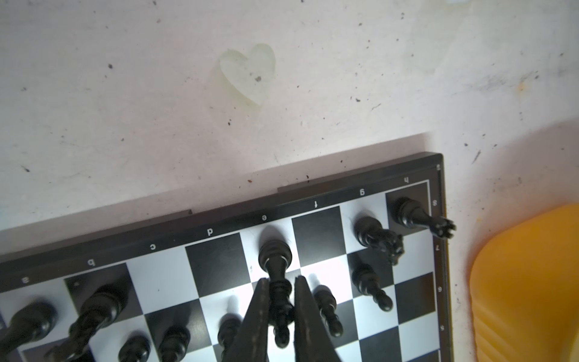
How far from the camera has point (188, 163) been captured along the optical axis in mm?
127

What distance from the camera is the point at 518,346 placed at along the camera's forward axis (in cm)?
13.8

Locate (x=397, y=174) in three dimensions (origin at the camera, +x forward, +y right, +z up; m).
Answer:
(0.132, 0.075, 0.000)

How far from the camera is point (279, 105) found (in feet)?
0.430

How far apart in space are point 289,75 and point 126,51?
0.308 feet

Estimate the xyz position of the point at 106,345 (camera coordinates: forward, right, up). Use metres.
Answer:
(0.117, -0.101, -0.093)

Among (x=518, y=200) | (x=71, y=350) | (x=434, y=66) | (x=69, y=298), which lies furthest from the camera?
(x=518, y=200)

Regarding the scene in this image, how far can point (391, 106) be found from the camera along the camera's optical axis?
0.143 m

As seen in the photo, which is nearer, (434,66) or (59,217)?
(59,217)

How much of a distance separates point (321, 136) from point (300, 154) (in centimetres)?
1.8

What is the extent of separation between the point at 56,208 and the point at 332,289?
174mm

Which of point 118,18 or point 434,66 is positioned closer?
point 118,18

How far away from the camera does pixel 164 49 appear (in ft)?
0.385

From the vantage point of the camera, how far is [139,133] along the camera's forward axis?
0.396 feet

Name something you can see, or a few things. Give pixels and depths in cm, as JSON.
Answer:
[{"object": "board", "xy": [216, 260], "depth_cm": 12.0}]

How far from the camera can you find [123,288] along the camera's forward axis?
0.114m

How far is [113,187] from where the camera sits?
12.2 centimetres

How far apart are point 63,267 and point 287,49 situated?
0.170 meters
